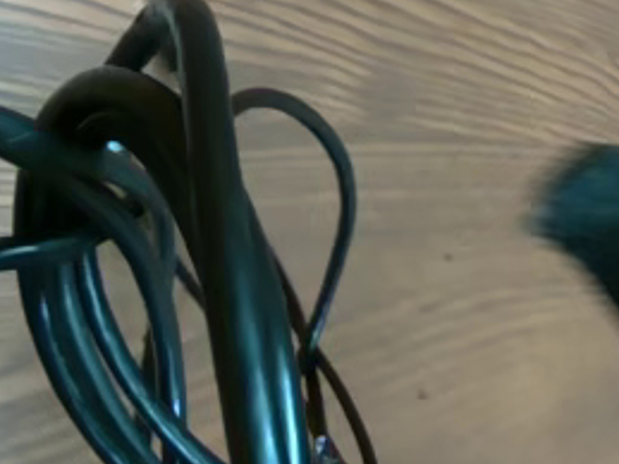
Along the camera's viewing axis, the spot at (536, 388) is 52.9 cm out.
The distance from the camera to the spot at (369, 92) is 38.1 cm.
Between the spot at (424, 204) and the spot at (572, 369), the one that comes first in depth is the spot at (424, 204).
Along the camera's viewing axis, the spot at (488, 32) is 44.9 cm out.
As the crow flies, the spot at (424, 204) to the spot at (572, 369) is 22.4 cm.
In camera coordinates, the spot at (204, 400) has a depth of 32.4 cm.
